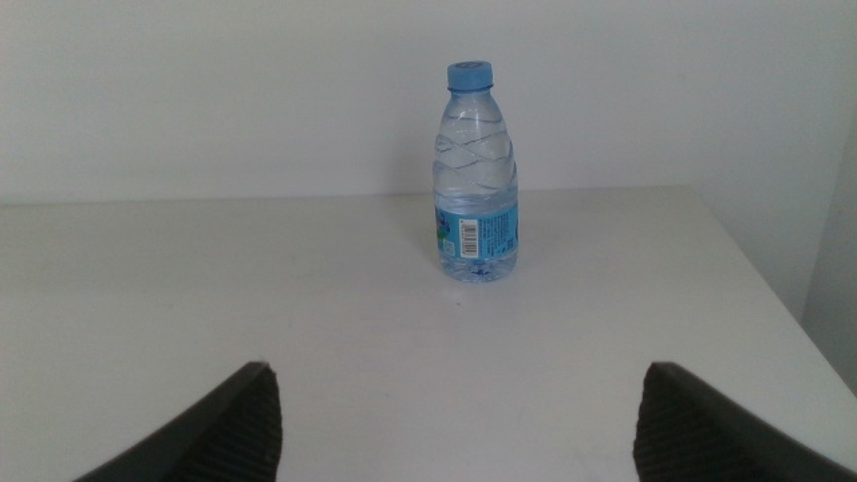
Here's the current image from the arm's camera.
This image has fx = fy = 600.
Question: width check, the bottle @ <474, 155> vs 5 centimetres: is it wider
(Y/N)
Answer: Y

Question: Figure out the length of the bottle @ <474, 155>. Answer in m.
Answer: Probably 0.169 metres.

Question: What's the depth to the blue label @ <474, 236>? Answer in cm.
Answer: 46.7 centimetres.

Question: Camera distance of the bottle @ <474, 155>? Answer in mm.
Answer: 446 millimetres, roughly.

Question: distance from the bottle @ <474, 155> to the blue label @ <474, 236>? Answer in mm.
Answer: Close to 63 millimetres.

